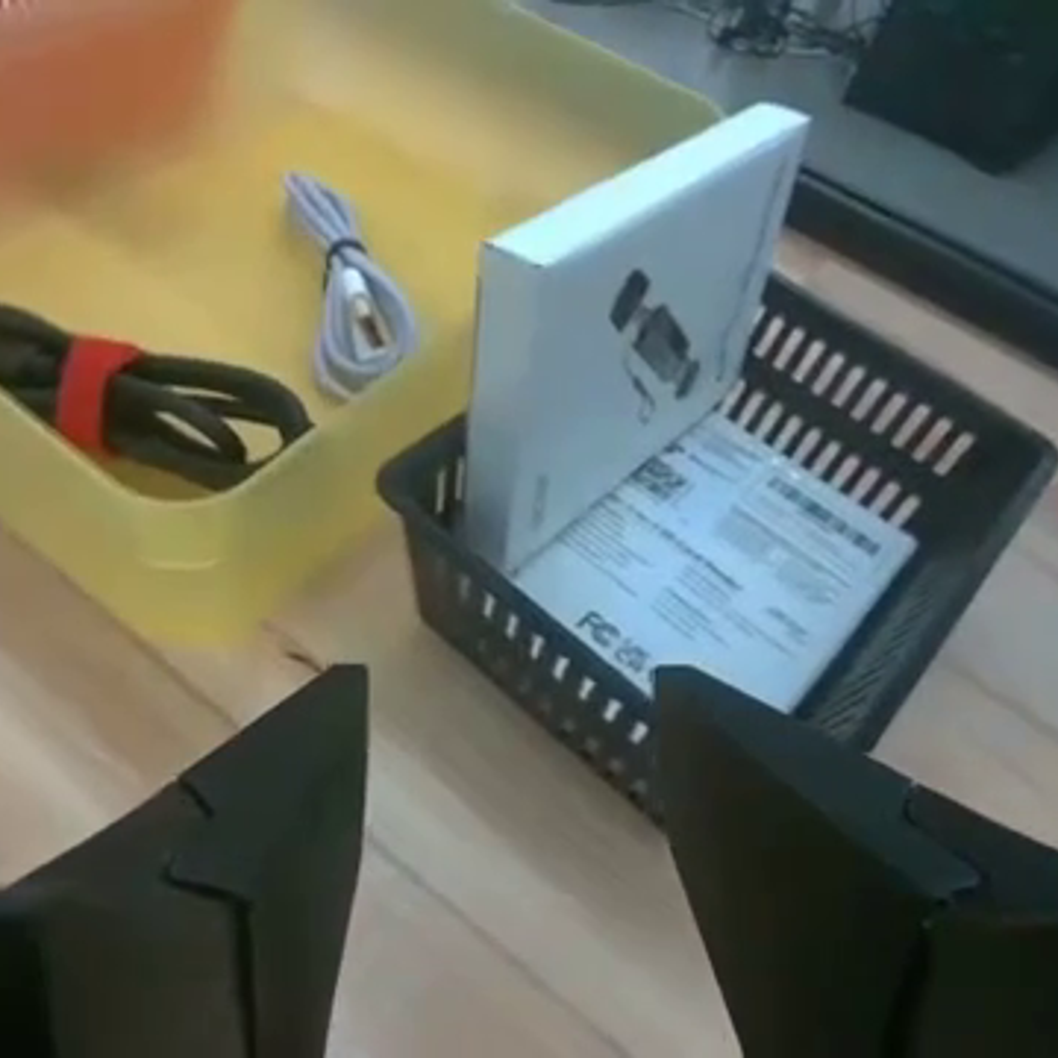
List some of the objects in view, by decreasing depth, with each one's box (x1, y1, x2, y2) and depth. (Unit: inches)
white cable: [285, 173, 420, 400], 11.7 in
black plastic basket: [379, 279, 1058, 820], 11.1 in
white box: [514, 414, 917, 714], 10.2 in
white box: [464, 106, 808, 573], 8.3 in

